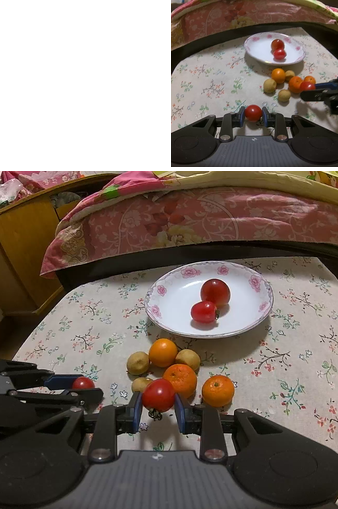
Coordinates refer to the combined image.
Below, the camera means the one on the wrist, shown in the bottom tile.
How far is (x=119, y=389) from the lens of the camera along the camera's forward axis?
0.223 m

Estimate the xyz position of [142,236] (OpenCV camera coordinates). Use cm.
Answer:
(-5.1, -21.3, 35.7)

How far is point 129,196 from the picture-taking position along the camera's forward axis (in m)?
0.310

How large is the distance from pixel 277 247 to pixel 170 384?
13.11 inches

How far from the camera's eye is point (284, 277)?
0.303 metres

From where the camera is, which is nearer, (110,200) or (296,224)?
(296,224)

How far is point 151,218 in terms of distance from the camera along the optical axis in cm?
32.8

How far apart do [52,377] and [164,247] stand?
309 millimetres

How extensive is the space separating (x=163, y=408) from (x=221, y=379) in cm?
7.0

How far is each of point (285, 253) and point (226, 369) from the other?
0.867 ft

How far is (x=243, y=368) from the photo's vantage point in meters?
0.208

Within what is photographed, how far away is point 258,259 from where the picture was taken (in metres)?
0.320

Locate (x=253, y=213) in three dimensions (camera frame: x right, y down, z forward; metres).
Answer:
(0.155, -0.229, 0.268)

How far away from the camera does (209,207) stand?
0.949ft

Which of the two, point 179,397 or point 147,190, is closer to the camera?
point 179,397

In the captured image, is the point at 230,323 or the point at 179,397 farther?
the point at 230,323

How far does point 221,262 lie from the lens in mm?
313
